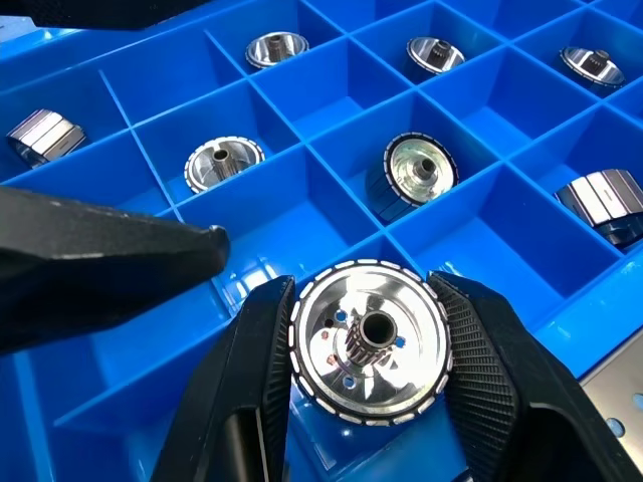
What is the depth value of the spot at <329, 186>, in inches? 6.4in
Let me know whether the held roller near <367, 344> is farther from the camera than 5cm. Yep
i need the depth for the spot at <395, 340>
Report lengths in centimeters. 8.5cm
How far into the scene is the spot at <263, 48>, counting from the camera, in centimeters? 21.2cm
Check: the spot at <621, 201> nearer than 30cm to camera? Yep
